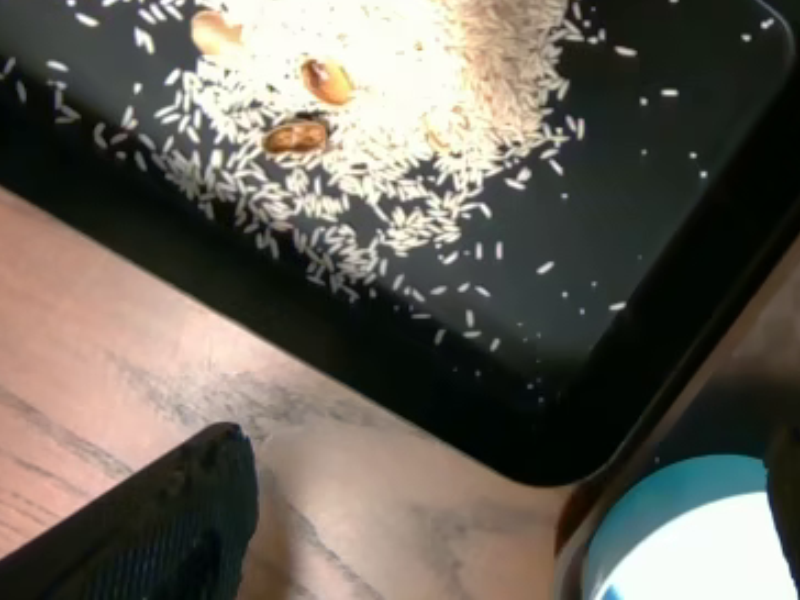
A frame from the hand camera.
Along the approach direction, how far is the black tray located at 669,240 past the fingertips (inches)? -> That'd be 6.1 inches.
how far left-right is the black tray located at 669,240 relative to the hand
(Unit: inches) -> Best guess: 2.3 inches to the right.
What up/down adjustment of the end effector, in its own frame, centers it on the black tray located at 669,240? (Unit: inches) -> Shift 2.0 inches down.
